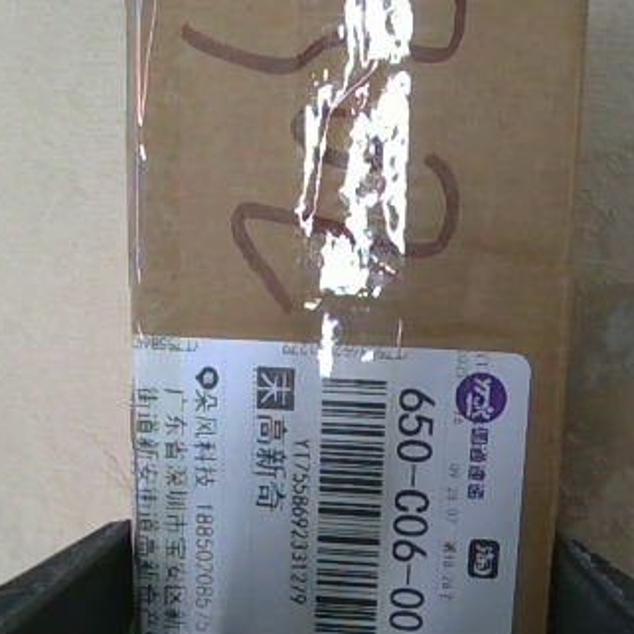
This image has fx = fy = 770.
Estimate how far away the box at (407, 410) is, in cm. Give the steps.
True size ≈ 7.0 cm
Edge pixels: (135, 410), (561, 410)
Apparent size = 561 − 135 = 426 px
Depth = focal length × true size ÷ apparent size = 770 × 7.0 ÷ 426 = 12.7 cm
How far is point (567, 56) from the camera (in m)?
0.12
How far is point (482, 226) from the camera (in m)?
0.12
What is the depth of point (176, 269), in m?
0.12
